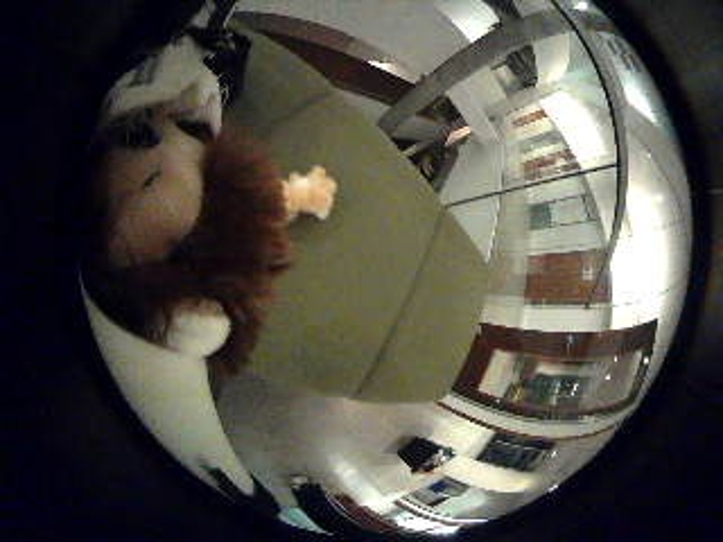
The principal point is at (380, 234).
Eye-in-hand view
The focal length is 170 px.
Input: Of the two, pixel <480, 132> and pixel <532, 202>, which one is farther back?
Output: pixel <480, 132>
Input: I need to know if pixel <518, 281> is closer than 130 centimetres to the camera.
Output: no
Input: how far away is pixel <455, 290> from the camera in this shot
Output: 61 centimetres
Input: What distance is pixel <443, 301> from the camera at?
Output: 57 centimetres
Input: Where along the depth axis is pixel <416, 114>, counting from the camera?
Output: 466 centimetres
Input: Give the depth of pixel <466, 324> relative to the camera.
Output: 64 centimetres
Input: Between pixel <455, 290> and pixel <416, 114>, what's the distance?
Output: 574 centimetres
